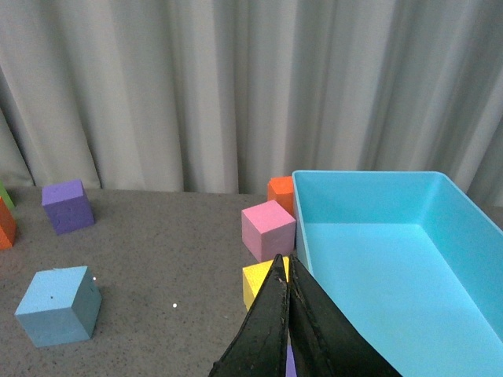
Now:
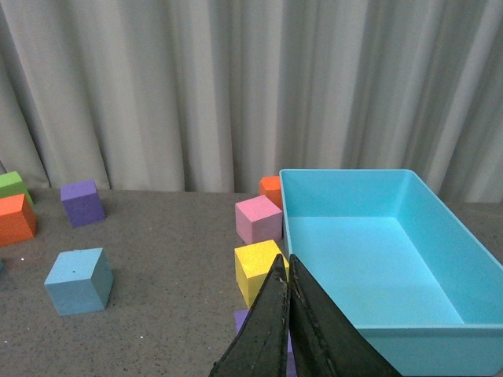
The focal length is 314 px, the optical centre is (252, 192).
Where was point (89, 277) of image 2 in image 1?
[69, 305]
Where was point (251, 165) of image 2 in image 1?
[257, 162]
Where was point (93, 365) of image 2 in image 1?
out of view
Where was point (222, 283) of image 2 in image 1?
[227, 306]
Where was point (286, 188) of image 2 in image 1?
[300, 192]
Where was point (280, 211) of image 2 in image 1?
[293, 220]
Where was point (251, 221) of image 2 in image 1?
[260, 233]
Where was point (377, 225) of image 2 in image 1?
[400, 234]
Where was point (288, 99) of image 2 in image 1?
[301, 89]
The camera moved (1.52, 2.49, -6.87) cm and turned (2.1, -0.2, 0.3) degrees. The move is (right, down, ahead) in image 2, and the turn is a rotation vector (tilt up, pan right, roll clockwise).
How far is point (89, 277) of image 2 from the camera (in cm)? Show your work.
In image 1: (69, 305)
Lens distortion: small
Corrected for the turn = (69, 305) rotated by (-2.1, 0.2, -0.3) degrees = (69, 319)
Shift in y = 319 − 277 = 42 px
Pixels from centre = 319 − 192 = 127 px
Depth = (focal length × move down − pixels from centre × move ahead) ÷ shift = (314 × 2.49 − 127 × (-6.87)) ÷ 42 = (781.86 − (-872.49)) ÷ 42 = 1654.35 ÷ 42 = 39.4 cm
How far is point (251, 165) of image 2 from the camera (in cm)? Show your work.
In image 1: (257, 162)
Lens distortion: small
Corrected for the turn = (257, 162) rotated by (-2.1, 0.2, -0.3) degrees = (258, 174)
Shift in y = 174 − 165 = 9 px, too small to triangulate
Depth by eye ≈ 71.5 cm
